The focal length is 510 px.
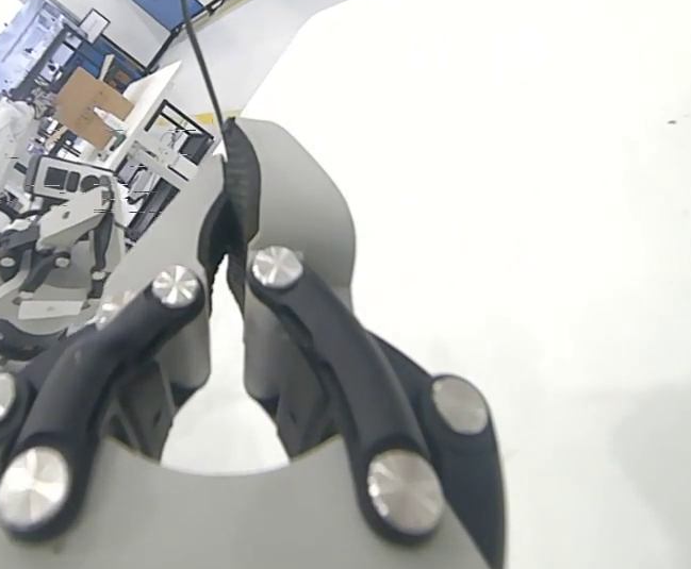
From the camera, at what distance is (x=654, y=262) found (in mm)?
252

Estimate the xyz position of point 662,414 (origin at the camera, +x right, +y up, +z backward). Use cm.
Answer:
(11.5, -4.2, -23.0)

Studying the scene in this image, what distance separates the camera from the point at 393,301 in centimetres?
33.7

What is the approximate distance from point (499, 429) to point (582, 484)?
0.04 meters

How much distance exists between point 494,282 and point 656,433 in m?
0.09

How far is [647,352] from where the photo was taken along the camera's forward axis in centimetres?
24.1

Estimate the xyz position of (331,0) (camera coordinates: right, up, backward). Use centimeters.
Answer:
(-3.8, 152.1, -234.1)

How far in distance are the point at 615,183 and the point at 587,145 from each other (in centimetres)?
3.3

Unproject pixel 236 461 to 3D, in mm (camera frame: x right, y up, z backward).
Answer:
(-77, -116, -361)

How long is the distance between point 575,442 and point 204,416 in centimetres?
26.5

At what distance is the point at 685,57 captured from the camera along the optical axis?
0.28 metres

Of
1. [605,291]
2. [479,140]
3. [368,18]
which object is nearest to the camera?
[605,291]

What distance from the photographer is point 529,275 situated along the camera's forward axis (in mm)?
286

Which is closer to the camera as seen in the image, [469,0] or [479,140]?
[479,140]

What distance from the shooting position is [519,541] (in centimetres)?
24.2

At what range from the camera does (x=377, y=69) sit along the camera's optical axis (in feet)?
1.59

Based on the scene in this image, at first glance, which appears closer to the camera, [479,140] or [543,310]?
[543,310]

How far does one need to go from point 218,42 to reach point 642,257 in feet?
12.83

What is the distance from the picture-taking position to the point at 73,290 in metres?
0.30

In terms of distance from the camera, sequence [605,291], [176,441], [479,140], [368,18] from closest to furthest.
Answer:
[605,291]
[479,140]
[176,441]
[368,18]

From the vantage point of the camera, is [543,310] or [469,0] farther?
[469,0]

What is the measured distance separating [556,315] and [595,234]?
46 mm

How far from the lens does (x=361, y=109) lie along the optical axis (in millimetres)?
469
